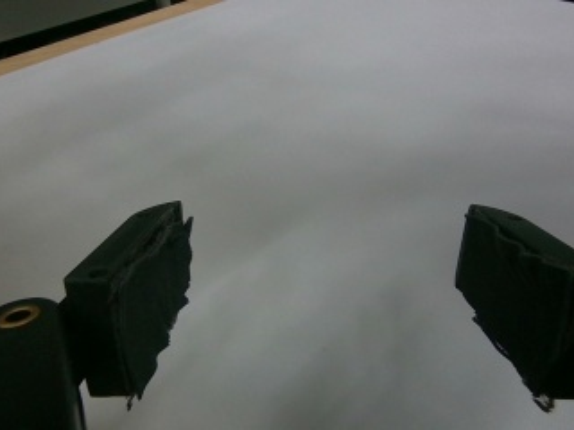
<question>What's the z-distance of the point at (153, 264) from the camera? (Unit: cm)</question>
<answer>7.9 cm</answer>
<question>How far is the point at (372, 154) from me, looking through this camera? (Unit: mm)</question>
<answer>253 mm</answer>
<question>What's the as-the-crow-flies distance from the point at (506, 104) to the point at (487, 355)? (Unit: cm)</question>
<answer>20.9 cm</answer>
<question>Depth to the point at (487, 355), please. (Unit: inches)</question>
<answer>6.2 in</answer>
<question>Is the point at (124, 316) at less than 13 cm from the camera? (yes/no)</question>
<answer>yes</answer>
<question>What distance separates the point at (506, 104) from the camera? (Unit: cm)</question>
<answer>28.9 cm</answer>
